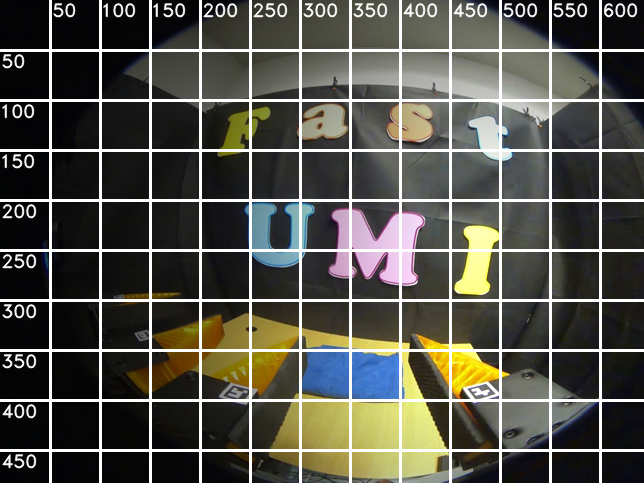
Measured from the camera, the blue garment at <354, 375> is fifty-five centimetres away.
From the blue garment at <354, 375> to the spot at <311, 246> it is fifty-eight centimetres.
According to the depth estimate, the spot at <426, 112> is seventy centimetres from the camera.
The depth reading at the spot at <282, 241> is ninety-two centimetres.
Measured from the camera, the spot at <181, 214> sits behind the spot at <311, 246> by fourteen centimetres.
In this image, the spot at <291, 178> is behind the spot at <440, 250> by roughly eighteen centimetres.
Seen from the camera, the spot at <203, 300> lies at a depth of one hundred six centimetres.
